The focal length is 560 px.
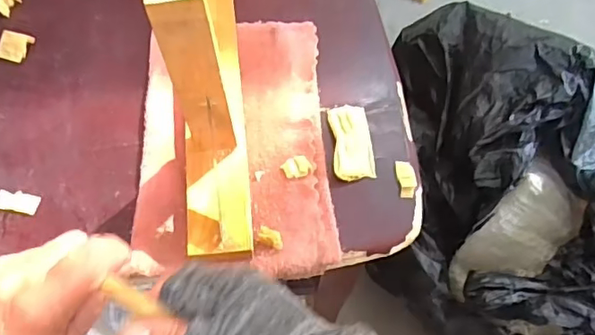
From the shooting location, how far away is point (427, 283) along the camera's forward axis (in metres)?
0.683

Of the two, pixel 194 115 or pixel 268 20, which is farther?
pixel 268 20

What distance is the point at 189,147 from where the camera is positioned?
431 mm

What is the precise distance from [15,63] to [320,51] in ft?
0.888

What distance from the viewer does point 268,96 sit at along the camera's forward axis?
1.575 ft

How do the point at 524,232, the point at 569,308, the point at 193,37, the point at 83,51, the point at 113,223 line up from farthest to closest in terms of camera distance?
the point at 524,232 > the point at 569,308 > the point at 83,51 > the point at 113,223 > the point at 193,37

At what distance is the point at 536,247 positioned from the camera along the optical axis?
2.194 ft

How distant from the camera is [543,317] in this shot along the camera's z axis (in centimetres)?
58.4

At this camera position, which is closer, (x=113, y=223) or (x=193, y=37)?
(x=193, y=37)

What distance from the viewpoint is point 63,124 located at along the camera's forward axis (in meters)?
0.470

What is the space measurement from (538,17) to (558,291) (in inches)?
31.16

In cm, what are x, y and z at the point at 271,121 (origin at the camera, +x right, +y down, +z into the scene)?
(-2.2, -3.8, 46.9)

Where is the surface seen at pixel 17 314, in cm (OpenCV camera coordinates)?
(-14.0, 7.4, 28.1)

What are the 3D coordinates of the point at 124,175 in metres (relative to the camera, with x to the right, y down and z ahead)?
(-0.138, 0.006, 0.446)

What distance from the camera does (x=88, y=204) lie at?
1.419ft

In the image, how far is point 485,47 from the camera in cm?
70.3

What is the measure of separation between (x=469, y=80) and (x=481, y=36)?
6.9cm

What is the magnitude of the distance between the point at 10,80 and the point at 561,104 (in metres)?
0.593

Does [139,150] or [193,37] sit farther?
[139,150]

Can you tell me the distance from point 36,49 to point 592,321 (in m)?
0.607

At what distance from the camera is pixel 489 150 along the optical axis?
0.664 m

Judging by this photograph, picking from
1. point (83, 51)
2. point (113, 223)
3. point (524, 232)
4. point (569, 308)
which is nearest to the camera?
point (113, 223)

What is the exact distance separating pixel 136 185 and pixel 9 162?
0.349ft
